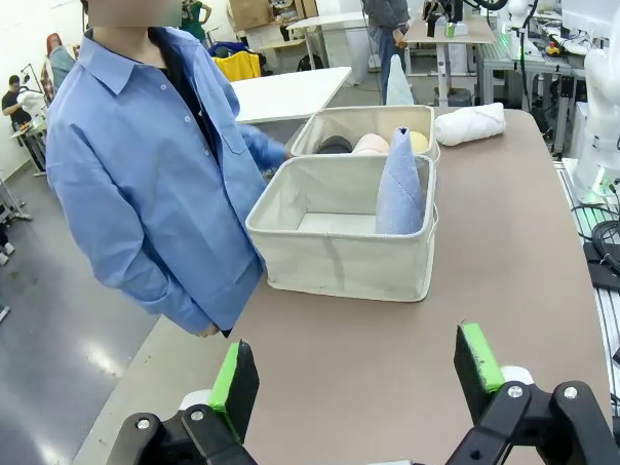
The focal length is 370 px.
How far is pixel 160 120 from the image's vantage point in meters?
0.494

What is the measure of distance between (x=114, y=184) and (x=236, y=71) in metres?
2.611

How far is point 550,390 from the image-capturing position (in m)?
0.398

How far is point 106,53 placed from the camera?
0.434 metres

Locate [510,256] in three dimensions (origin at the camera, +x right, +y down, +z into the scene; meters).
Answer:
(0.354, 0.041, 0.592)

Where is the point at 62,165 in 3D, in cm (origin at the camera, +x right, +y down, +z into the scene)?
(-33.3, -9.0, 41.8)

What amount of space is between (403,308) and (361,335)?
80mm

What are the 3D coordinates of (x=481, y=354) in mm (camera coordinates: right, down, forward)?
(54, 39, 105)

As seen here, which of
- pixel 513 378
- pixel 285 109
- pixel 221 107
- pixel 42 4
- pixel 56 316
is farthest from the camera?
pixel 42 4

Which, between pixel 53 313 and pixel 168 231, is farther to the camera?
pixel 53 313

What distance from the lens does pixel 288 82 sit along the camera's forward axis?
5.563 ft

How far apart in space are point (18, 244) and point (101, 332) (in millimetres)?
2021

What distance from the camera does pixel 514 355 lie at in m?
0.452

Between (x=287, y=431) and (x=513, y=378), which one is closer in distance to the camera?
(x=513, y=378)

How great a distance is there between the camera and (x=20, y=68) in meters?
3.404

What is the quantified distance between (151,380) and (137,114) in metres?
1.479

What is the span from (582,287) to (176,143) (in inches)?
27.04

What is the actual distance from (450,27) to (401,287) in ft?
6.359

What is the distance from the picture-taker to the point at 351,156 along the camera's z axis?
669mm

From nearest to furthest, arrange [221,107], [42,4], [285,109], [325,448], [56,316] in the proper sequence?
1. [325,448]
2. [221,107]
3. [285,109]
4. [56,316]
5. [42,4]

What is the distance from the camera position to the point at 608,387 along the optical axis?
36.5 cm

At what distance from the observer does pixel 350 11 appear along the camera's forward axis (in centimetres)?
338.2

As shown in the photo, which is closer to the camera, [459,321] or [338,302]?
[459,321]
